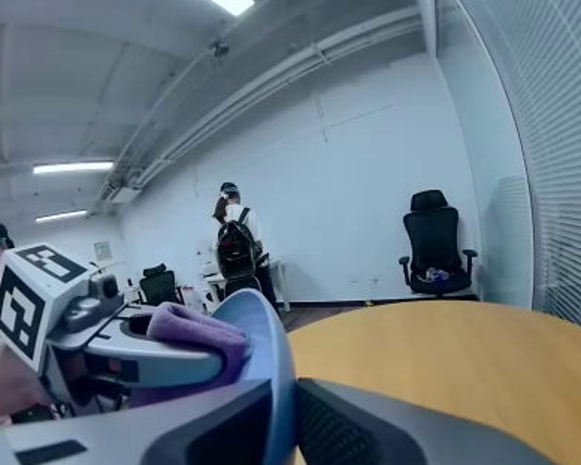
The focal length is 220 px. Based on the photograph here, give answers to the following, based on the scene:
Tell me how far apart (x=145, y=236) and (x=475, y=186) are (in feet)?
21.617

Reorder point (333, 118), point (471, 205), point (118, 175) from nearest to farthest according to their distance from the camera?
1. point (471, 205)
2. point (333, 118)
3. point (118, 175)

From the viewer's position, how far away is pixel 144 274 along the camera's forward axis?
10.055ft

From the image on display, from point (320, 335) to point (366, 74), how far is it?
9.370 ft

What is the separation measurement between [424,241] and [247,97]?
2585 millimetres

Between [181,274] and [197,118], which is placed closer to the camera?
[197,118]

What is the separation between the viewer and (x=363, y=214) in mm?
2541

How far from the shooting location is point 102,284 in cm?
16.7

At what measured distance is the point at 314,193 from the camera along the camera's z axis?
285.0 centimetres

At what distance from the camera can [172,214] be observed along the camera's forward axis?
4.567 metres

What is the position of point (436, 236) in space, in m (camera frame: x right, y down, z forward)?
(1.423, 0.004, 1.994)

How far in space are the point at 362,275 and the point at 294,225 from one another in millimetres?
1101

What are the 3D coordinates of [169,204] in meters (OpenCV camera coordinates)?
(-2.580, -0.667, 4.594)

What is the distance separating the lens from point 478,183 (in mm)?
1530

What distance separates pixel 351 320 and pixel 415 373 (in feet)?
1.207

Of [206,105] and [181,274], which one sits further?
[181,274]

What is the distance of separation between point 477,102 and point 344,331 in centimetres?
159.5

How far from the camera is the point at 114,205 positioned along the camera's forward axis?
5912 millimetres

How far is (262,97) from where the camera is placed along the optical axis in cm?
268.3

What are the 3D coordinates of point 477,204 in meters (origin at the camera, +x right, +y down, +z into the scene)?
(1.630, -0.309, 1.682)

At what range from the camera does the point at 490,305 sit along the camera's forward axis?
1.873 ft

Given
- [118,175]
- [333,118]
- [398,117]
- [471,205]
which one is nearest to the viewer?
[471,205]

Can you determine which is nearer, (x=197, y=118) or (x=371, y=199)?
(x=371, y=199)
